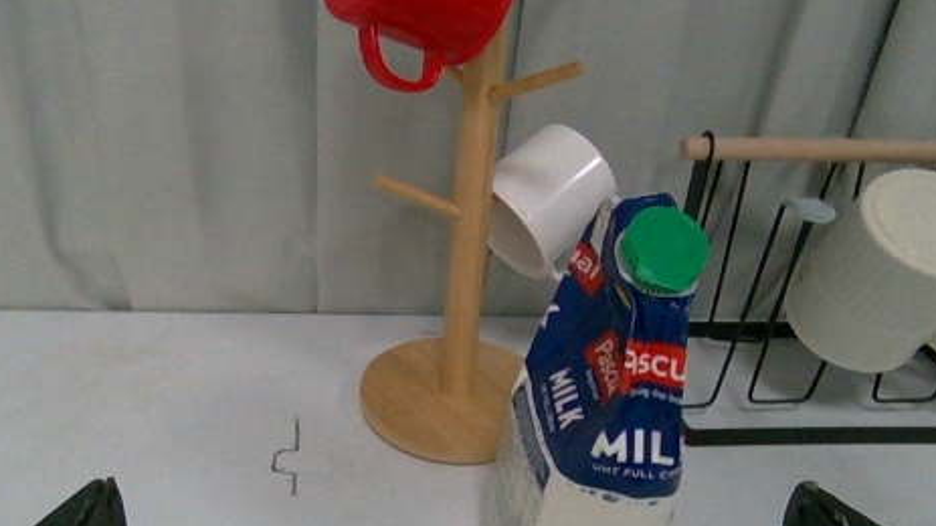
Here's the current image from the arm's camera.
Prompt: The small white mug at (552,185) is on the left or the right of the end effector?
Response: right

Prompt: Tell me the gap between the fingertips and the wooden mug tree. (in centimetres)
Response: around 41.7 cm

Prompt: For this image, determine the depth of the small white mug at (552,185). (in centimetres)
Response: around 45.2 cm

